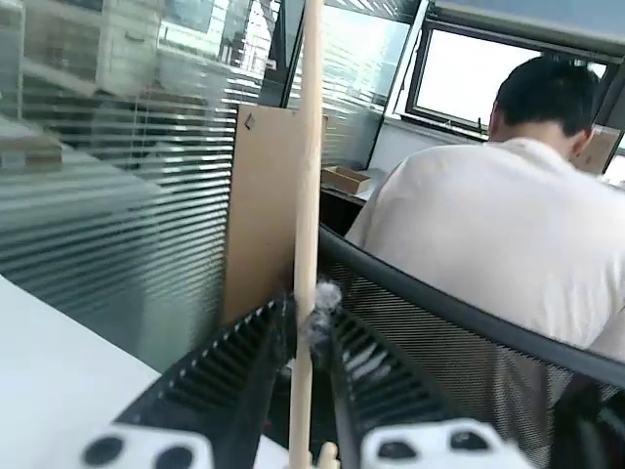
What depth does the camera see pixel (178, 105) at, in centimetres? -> 100.3 centimetres
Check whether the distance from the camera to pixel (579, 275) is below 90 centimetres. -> Yep
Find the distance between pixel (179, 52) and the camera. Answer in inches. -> 37.7 inches
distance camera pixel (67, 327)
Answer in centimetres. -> 53.0 centimetres
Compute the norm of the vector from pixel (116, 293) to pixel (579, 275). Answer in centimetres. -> 92.7 centimetres
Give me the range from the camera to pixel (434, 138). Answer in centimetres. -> 229.8 centimetres
